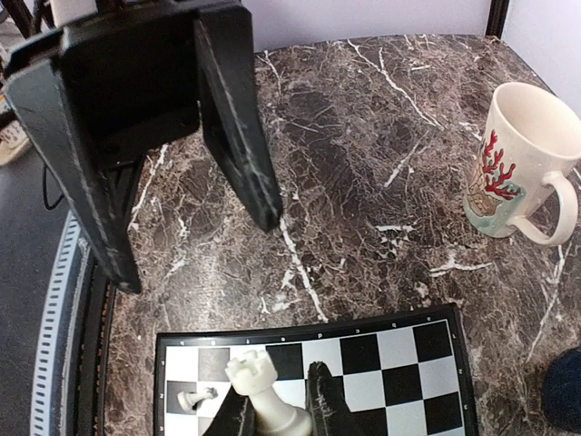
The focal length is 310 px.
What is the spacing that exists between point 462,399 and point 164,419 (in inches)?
10.11

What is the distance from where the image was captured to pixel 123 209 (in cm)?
38.4

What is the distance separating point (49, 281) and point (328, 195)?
0.389 meters

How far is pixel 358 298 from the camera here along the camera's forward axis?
0.276 meters

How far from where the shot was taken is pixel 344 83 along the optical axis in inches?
17.66

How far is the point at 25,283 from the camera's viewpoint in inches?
13.64

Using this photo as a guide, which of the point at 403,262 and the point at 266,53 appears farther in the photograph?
the point at 266,53

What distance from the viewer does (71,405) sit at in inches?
9.81

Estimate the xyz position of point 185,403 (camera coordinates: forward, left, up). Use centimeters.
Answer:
(21.9, 8.0, -15.3)

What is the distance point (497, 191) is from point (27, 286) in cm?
58.7

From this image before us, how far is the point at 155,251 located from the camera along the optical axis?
343 mm

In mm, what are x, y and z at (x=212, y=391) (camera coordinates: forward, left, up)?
(236, 60, -148)

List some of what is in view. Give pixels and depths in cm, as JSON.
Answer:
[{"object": "tabletop", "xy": [364, 183], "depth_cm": 34.3}, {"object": "small white plastic rook", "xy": [259, 387], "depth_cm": 6.7}, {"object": "mug", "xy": [512, 155], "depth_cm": 19.1}, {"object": "board", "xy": [399, 358], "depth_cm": 22.6}]

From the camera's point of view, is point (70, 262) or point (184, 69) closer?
point (184, 69)

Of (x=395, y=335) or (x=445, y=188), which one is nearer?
(x=395, y=335)

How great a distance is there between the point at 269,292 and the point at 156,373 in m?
0.136

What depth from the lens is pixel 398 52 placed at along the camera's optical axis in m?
0.481

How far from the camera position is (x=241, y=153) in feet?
0.289
